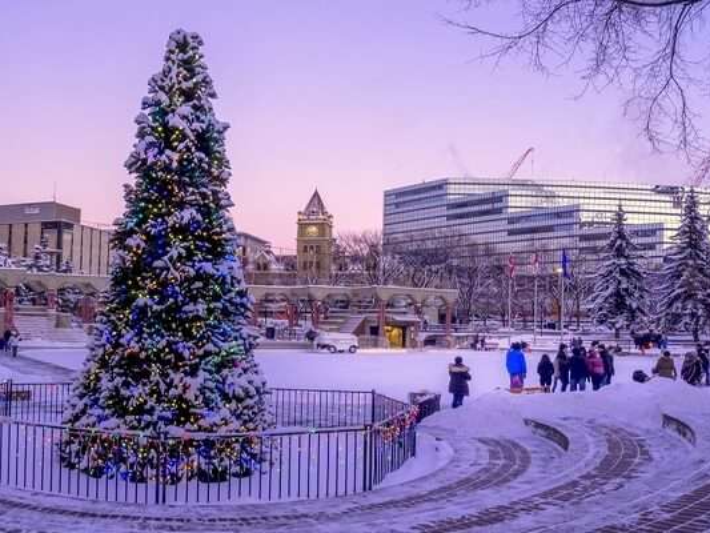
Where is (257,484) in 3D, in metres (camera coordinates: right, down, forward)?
(-1.43, 3.21, 12.17)

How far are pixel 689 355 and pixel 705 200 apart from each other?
576 inches

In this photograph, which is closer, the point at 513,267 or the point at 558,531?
the point at 558,531

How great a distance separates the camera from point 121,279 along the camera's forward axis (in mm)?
12809

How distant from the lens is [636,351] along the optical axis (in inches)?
2127

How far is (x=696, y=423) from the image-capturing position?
15.4 m

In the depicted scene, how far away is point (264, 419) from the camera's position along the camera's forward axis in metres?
13.3

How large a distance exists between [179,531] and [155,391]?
361 cm

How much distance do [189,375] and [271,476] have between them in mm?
2090

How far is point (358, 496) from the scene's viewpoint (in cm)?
1109

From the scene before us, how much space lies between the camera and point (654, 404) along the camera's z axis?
58.5ft

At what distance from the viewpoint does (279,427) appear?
18.8 metres

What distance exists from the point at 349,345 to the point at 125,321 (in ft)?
131

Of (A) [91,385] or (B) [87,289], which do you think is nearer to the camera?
(A) [91,385]

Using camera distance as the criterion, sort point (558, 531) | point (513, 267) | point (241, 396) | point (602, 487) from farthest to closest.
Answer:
point (513, 267) > point (241, 396) > point (602, 487) > point (558, 531)

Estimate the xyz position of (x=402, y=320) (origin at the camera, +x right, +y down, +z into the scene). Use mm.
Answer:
(3638, 4089, 62231)

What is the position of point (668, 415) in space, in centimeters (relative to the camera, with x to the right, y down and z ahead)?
(629, 298, 1633)

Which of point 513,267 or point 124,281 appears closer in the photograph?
point 124,281

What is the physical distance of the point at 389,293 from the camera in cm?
5998

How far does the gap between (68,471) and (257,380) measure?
3116 millimetres

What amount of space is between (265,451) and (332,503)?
133 inches

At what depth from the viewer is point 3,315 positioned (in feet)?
180

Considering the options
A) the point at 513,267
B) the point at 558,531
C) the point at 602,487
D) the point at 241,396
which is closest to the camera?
the point at 558,531
